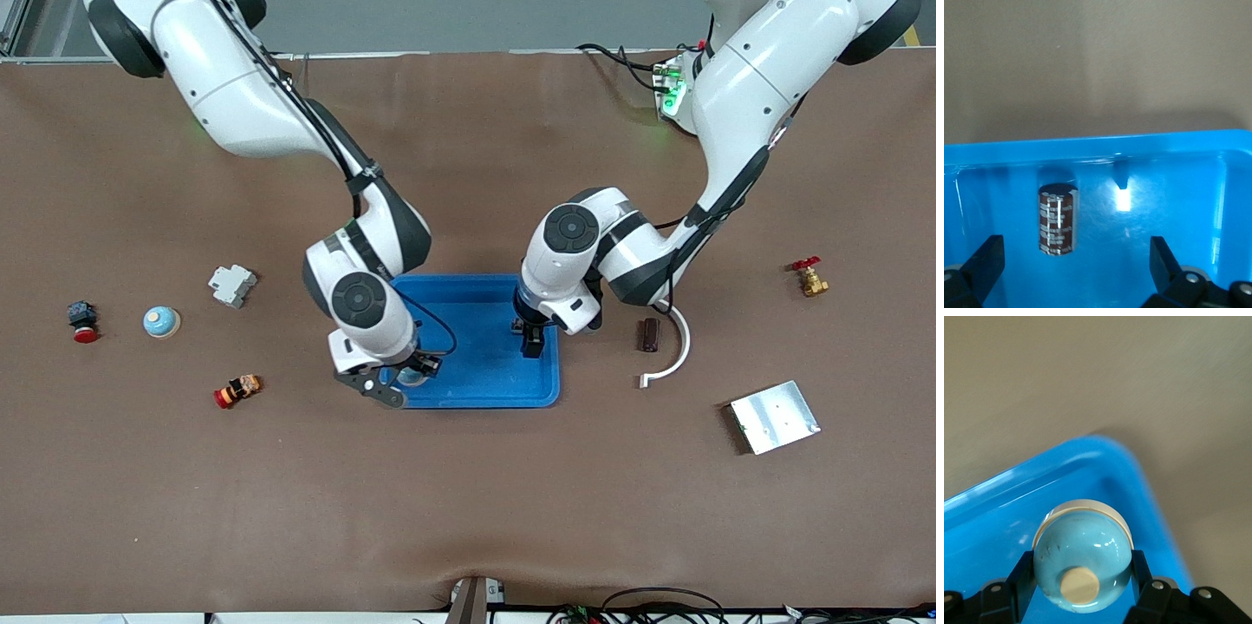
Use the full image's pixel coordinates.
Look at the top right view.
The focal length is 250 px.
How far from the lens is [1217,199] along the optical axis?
0.207 metres

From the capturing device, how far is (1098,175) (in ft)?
0.647

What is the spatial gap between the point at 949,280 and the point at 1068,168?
10.9 cm

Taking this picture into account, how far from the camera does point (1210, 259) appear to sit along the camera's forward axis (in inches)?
8.62

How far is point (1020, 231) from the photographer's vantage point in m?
0.205

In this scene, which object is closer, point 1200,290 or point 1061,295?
point 1200,290

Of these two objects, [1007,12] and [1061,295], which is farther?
[1061,295]

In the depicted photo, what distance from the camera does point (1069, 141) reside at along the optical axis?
0.161m

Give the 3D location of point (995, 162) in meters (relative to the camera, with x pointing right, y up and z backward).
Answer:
(-0.067, -0.006, -0.161)

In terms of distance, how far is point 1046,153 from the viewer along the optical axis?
0.161 m

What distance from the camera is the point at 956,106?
0.182 meters

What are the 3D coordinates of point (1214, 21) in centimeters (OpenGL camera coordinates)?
(8.3, 9.4, -17.8)

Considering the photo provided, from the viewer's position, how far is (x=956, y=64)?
0.575 feet

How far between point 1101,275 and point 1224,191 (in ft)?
0.417

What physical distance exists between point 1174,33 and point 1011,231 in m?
0.198

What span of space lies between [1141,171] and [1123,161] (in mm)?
17

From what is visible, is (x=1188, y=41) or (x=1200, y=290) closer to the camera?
(x=1200, y=290)
